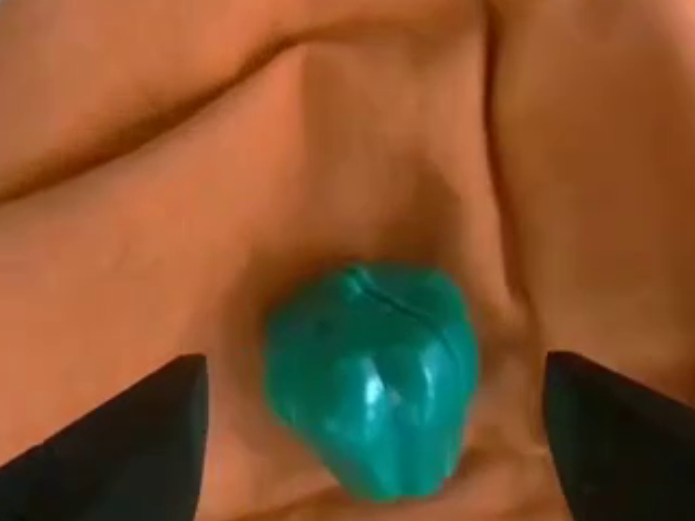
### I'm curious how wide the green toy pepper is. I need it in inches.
1.8 in

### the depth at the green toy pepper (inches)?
5.7 in

